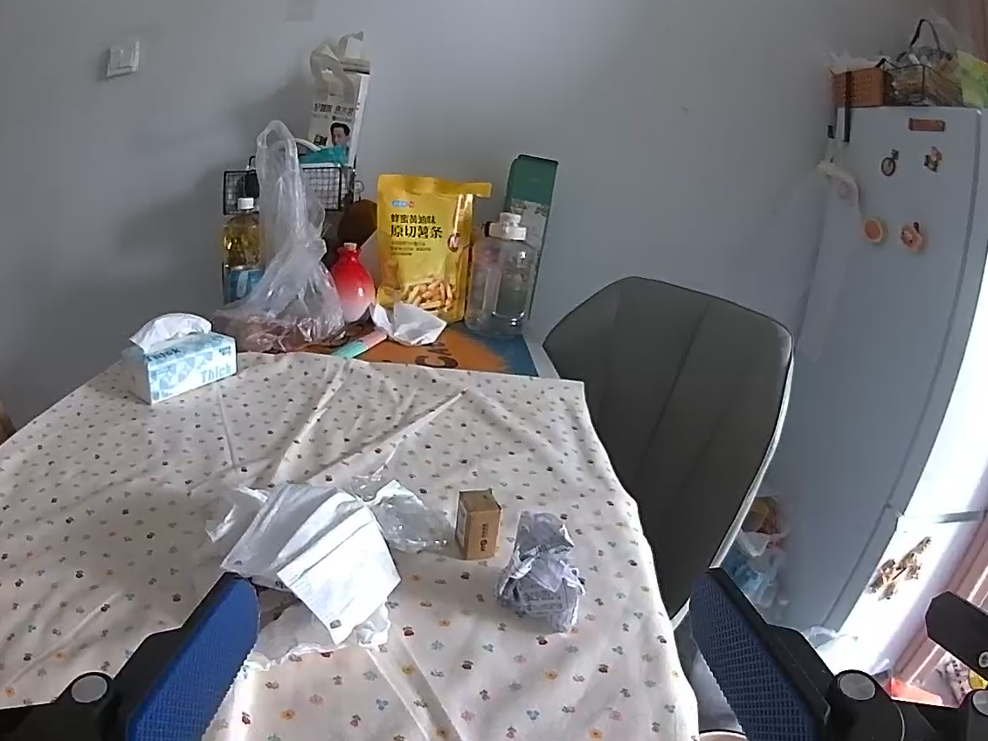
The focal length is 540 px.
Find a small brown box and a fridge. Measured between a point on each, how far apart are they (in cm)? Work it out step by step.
Small brown box: pixel (478, 514), depth ≈ 39.7 cm
Fridge: pixel (875, 470), depth ≈ 91.7 cm
Offset in the image plane ≈ 87.0 cm
Depth offset = 91.7 − 39.7 = 52.0 cm
Total distance = √(offset in the image plane² + depth offset²) = √(87.0² + 52.0²) = 101.4 cm
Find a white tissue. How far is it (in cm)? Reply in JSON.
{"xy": [162, 328], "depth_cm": 60.4}
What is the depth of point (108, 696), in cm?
6.2
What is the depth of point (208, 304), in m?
1.201
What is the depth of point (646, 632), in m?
0.355
